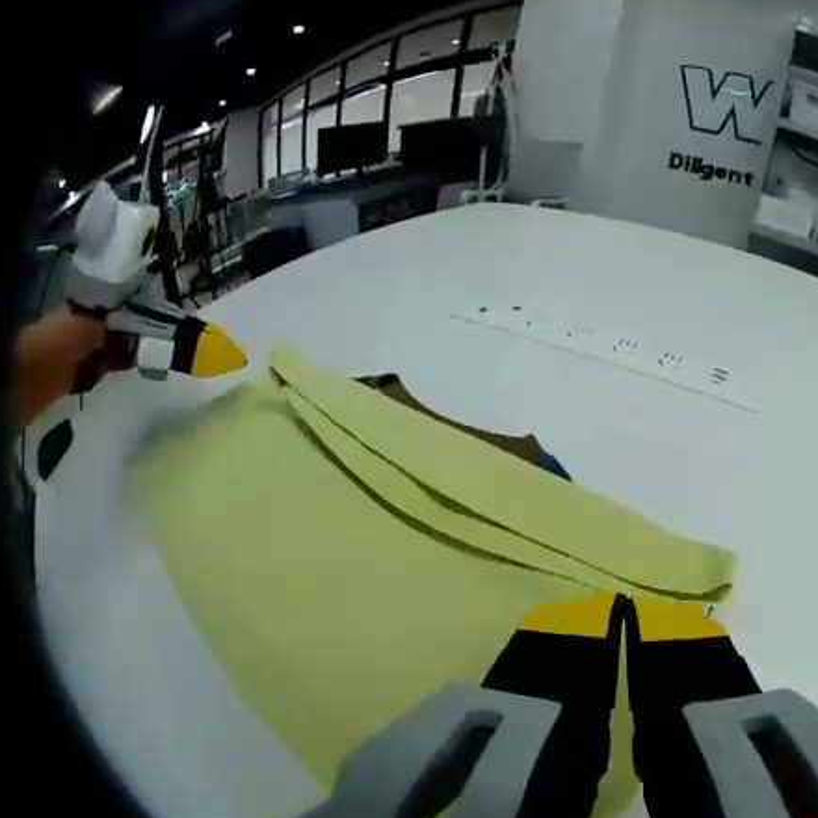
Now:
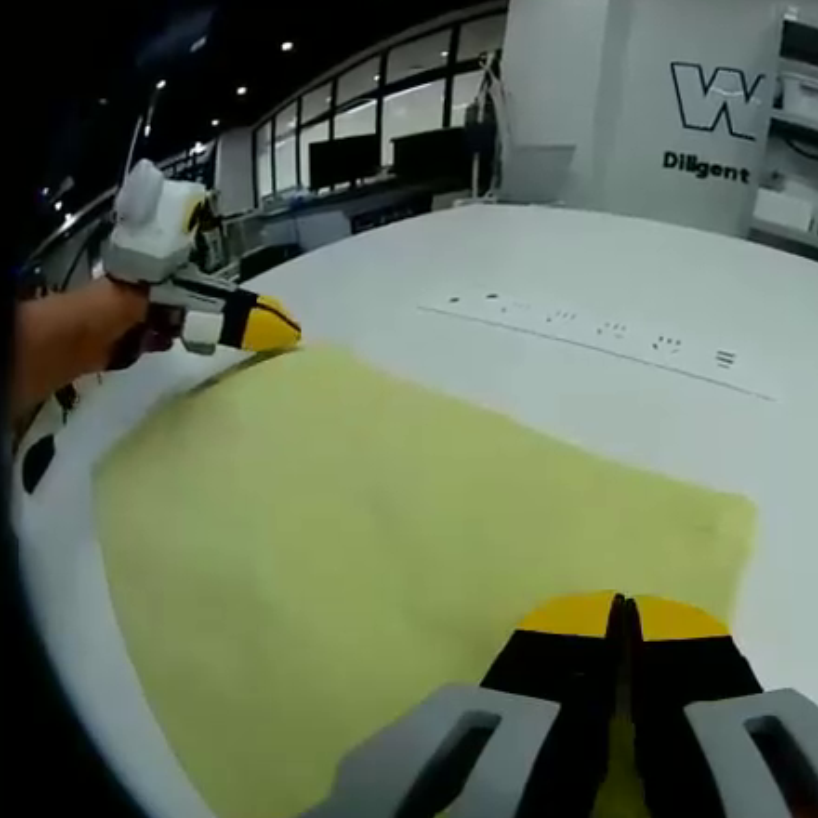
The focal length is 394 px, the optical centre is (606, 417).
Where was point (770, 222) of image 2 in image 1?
[771, 227]
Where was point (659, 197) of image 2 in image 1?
[662, 197]
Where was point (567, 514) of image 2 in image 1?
[593, 502]
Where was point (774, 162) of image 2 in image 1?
[778, 168]
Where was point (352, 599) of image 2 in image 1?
[425, 569]
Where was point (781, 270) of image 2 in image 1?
[777, 285]
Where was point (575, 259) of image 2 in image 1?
[586, 270]
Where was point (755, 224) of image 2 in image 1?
[756, 228]
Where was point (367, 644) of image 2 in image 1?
[441, 603]
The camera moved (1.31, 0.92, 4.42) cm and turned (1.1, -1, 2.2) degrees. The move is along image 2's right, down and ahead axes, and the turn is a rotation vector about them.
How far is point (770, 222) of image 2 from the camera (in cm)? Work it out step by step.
Same point in image 1: (771, 227)
Lens distortion: too large to triangulate
Depth: about 148.9 cm
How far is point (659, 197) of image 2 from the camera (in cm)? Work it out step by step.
Same point in image 1: (662, 197)
Lens distortion: too large to triangulate
Depth: about 212.8 cm
